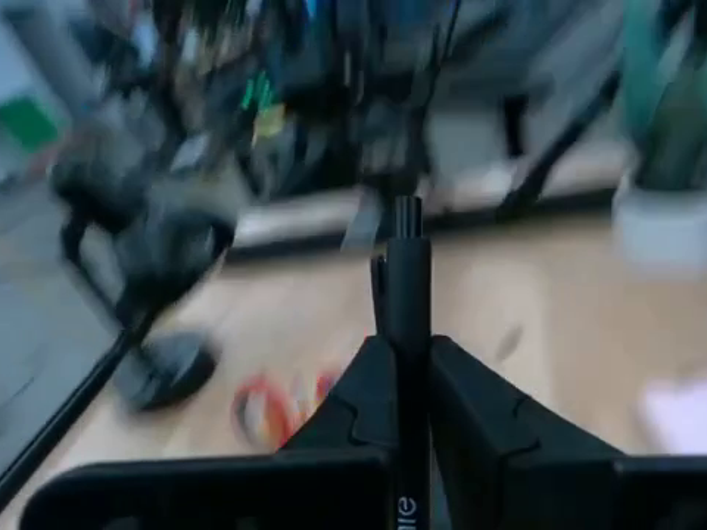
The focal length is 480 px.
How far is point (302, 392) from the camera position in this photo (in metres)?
0.494

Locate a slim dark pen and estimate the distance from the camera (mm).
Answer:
[405,339], 99 mm

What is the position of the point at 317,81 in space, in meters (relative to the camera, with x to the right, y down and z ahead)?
(-0.030, -0.154, 0.403)

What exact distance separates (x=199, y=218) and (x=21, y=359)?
2777 millimetres

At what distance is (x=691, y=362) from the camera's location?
37.4 centimetres

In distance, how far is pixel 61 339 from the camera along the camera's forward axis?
2.668 metres

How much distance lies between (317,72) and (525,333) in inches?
12.13

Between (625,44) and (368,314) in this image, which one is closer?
(625,44)

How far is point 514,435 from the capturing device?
62mm

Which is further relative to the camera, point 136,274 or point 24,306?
point 24,306

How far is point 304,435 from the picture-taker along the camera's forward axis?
0.210 feet

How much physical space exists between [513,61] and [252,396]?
0.857 m

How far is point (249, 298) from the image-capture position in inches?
27.03

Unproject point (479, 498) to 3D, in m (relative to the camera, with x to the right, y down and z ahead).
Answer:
(0.018, 0.034, 0.067)

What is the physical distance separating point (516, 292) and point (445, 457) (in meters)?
0.458

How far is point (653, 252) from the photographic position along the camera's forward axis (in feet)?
1.512

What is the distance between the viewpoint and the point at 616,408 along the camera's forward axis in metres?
0.363

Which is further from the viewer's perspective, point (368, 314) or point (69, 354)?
point (69, 354)
